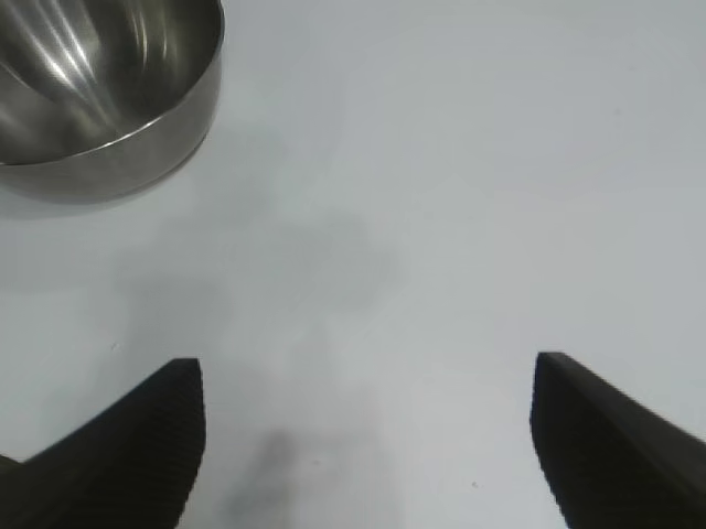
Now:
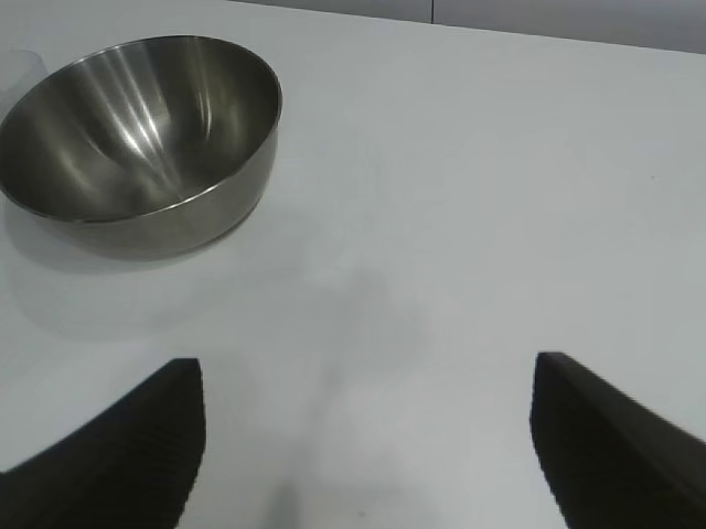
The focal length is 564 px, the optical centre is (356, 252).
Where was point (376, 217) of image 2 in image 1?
[334, 149]
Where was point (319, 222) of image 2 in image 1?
[273, 155]
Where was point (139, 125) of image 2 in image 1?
[65, 51]
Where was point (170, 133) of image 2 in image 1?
[101, 60]
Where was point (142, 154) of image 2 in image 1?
[72, 85]
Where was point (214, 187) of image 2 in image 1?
[154, 122]
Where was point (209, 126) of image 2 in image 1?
[145, 50]
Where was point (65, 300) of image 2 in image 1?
out of view
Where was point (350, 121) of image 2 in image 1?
[302, 43]
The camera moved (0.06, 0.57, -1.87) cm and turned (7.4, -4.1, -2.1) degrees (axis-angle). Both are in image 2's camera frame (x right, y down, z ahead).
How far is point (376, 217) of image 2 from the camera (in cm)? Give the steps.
Same point in image 1: (334, 149)
Lens distortion: small
Without the rotation = (334, 149) rotated by (-7.4, 4.1, 2.1) degrees = (377, 223)
Shift in y = 223 - 217 = 6 px, too small to triangulate
Estimated depth ~ 46.5 cm
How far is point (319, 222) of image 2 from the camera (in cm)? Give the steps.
Same point in image 1: (273, 155)
Lens distortion: small
Without the rotation = (273, 155) rotated by (-7.4, 4.1, 2.1) degrees = (317, 227)
Shift in y = 227 - 222 = 5 px, too small to triangulate
Estimated depth ~ 46.2 cm
